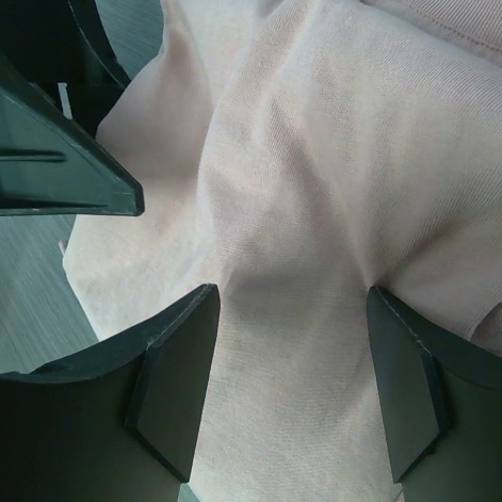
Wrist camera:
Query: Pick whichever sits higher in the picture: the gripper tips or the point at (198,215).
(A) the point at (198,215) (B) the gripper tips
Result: (A)
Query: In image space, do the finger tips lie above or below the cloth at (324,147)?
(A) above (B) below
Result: (B)
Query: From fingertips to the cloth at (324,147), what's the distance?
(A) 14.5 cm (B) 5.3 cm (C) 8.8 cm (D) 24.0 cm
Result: (B)
